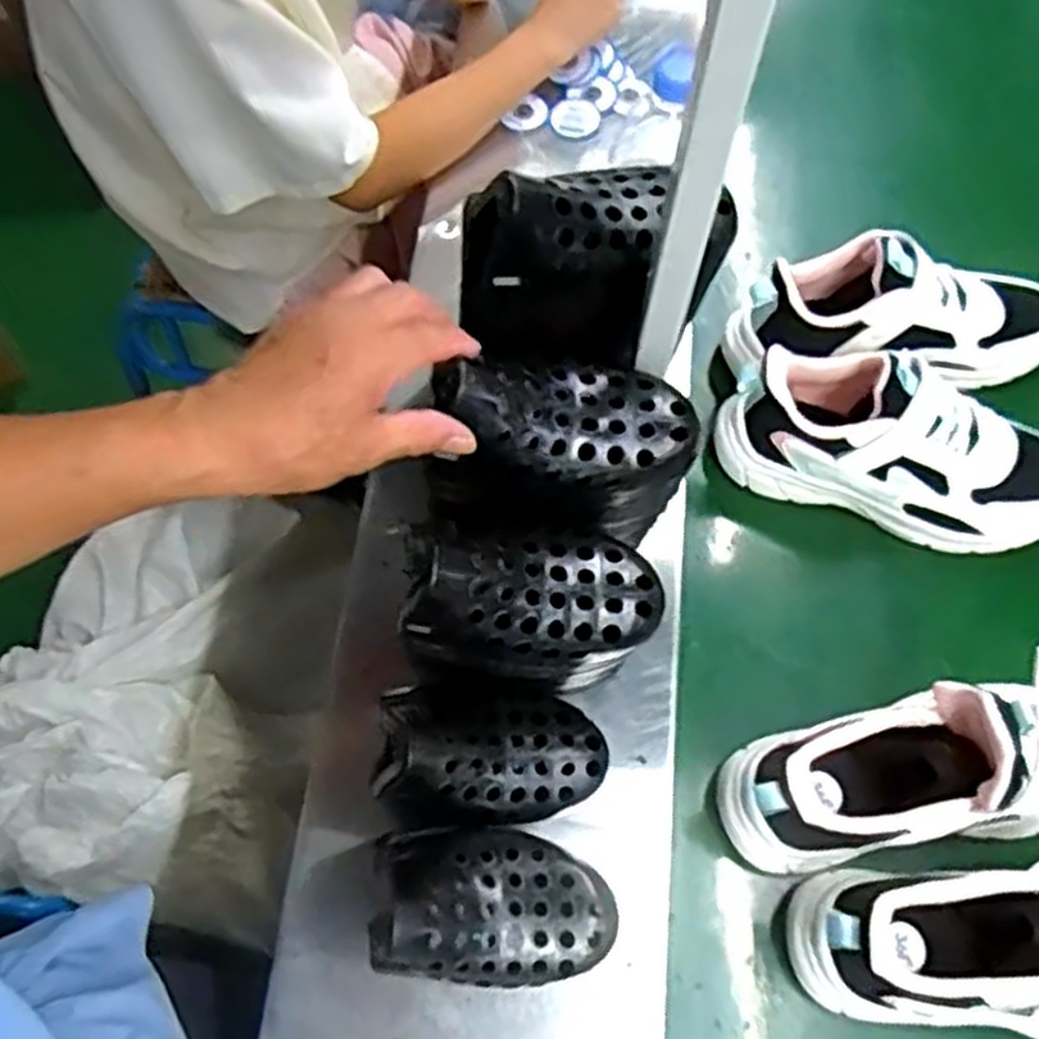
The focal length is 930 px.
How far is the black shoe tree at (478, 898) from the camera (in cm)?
46.8
